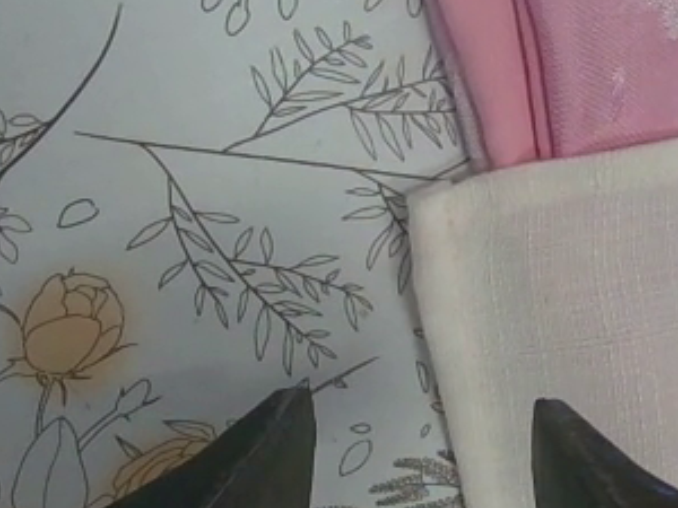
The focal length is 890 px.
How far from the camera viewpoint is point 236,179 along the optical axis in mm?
162

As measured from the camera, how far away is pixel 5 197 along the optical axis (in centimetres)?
15.2

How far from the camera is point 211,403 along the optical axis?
0.550ft

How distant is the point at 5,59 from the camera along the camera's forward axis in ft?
0.489

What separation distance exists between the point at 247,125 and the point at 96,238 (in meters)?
0.033

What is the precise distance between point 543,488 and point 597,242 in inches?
2.48

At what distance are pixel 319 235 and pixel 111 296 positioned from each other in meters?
0.039

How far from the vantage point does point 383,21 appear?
16.4cm

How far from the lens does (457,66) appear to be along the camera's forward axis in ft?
0.539

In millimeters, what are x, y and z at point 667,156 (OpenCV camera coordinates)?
(65, -19, 172)

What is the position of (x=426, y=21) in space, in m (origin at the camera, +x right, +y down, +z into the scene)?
(0.016, -0.043, 0.166)

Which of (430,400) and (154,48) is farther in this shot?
(430,400)

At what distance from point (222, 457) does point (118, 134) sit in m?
0.067

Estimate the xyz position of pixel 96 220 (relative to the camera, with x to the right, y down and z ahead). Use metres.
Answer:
(-0.041, -0.006, 0.157)

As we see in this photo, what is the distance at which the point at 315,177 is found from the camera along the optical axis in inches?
6.52

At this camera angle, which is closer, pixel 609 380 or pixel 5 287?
pixel 5 287

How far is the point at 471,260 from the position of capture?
0.175 metres

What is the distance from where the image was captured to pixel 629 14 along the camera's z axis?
0.167 metres

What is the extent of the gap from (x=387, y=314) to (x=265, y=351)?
0.081 feet

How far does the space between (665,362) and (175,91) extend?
0.112 metres
